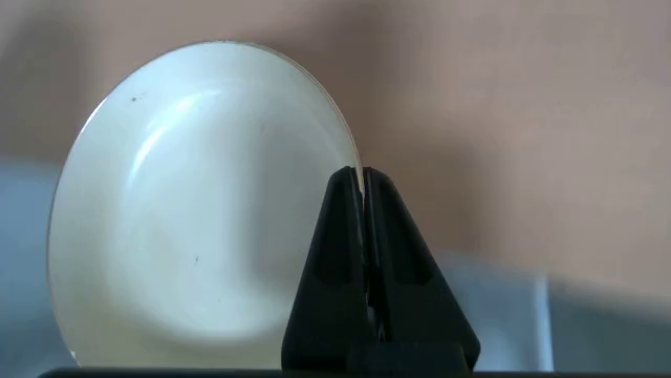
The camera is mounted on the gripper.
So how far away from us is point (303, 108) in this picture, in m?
0.150 metres

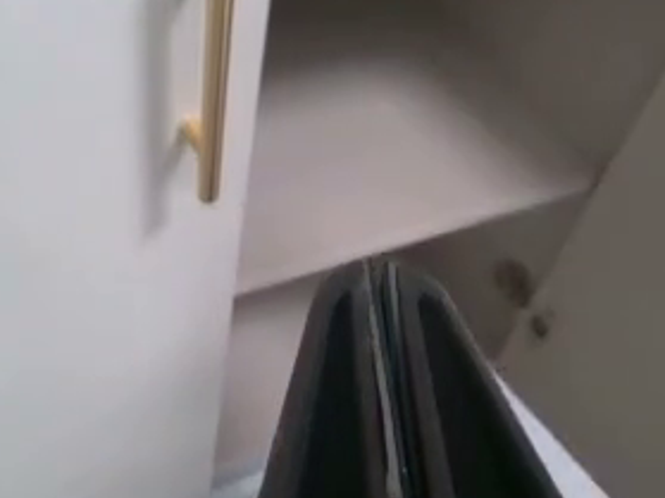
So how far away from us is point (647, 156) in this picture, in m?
0.676 metres

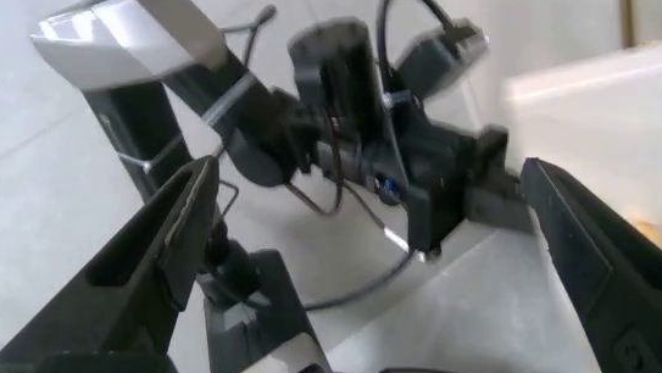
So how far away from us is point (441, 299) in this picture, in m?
0.975 metres

